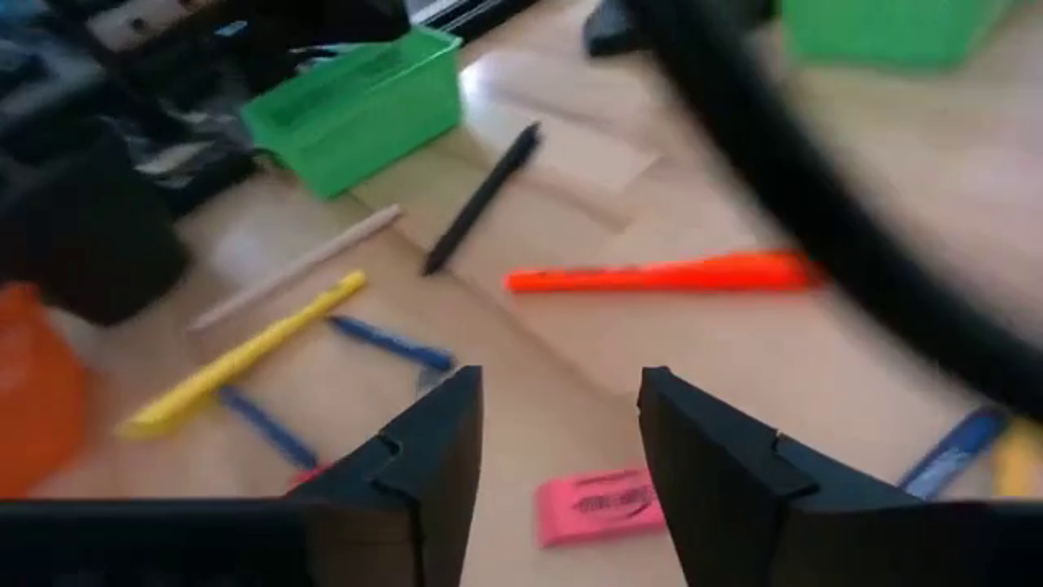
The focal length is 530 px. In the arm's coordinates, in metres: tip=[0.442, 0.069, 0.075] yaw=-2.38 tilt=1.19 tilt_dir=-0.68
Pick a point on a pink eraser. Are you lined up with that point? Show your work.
Pink eraser: pixel (595, 506)
Where the gripper would land if it went straight down: (635, 544)
Error right in the image ≈ -0.010 m
Error up in the image ≈ 0.011 m
Image right, in the arm's axes = (cos(yaw), sin(yaw)) = (cos(-2.38), sin(-2.38)) = (-0.724, -0.690)
Image up, in the arm's axes = (-sin(yaw), cos(yaw)) = (0.690, -0.724)
Move = error right × image right + error up × image up = -0.010 × (-0.724, -0.690) + 0.011 × (0.690, -0.724) = (0.015, -0.001) m
Goal = tip + move = (0.442, 0.069) + (0.015, -0.001) = (0.457, 0.068) m
Length of the move = √(0.015² + (-0.001)²) = 0.015 m
Lined up (within 0.02 m)? 0.015 < 0.02, so yes
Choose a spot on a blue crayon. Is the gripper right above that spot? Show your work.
Blue crayon: pixel (432, 357)
Where the gripper would land if it went straight down: (635, 544)
Error right in the image ≈ -0.076 m
Error up in the image ≈ 0.088 m
Image right, in the arm's axes = (cos(yaw), sin(yaw)) = (cos(-2.38), sin(-2.38)) = (-0.724, -0.690)
Image up, in the arm's axes = (-sin(yaw), cos(yaw)) = (0.690, -0.724)
Move = error right × image right + error up × image up = -0.076 × (-0.724, -0.690) + 0.088 × (0.690, -0.724) = (0.116, -0.011) m
Goal = tip + move = (0.442, 0.069) + (0.116, -0.011) = (0.558, 0.058) m
Length of the move = √(0.116² + (-0.011)²) = 0.117 m
Lined up (within 0.02 m)? 0.117 ≥ 0.02, so no
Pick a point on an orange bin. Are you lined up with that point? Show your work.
Orange bin: pixel (41, 369)
Where the gripper would land if it went straight down: (635, 544)
Error right in the image ≈ -0.276 m
Error up in the image ≈ 0.099 m
Image right, in the arm's axes = (cos(yaw), sin(yaw)) = (cos(-2.38), sin(-2.38)) = (-0.724, -0.690)
Image up, in the arm's axes = (-sin(yaw), cos(yaw)) = (0.690, -0.724)
Move = error right × image right + error up × image up = -0.276 × (-0.724, -0.690) + 0.099 × (0.690, -0.724) = (0.268, 0.119) m
Goal = tip + move = (0.442, 0.069) + (0.268, 0.119) = (0.710, 0.188) m
Length of the move = √(0.268² + 0.119²) = 0.293 m
Lined up (within 0.02 m)? 0.293 ≥ 0.02, so no
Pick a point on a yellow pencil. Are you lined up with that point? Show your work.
Yellow pencil: pixel (157, 418)
Where the gripper would land if it went straight down: (635, 544)
Error right in the image ≈ -0.220 m
Error up in the image ≈ 0.078 m
Image right, in the arm's axes = (cos(yaw), sin(yaw)) = (cos(-2.38), sin(-2.38)) = (-0.724, -0.690)
Image up, in the arm's axes = (-sin(yaw), cos(yaw)) = (0.690, -0.724)
Move = error right × image right + error up × image up = -0.220 × (-0.724, -0.690) + 0.078 × (0.690, -0.724) = (0.213, 0.095) m
Goal = tip + move = (0.442, 0.069) + (0.213, 0.095) = (0.655, 0.164) m
Length of the move = √(0.213² + 0.095²) = 0.233 m
Lined up (within 0.02 m)? 0.233 ≥ 0.02, so no
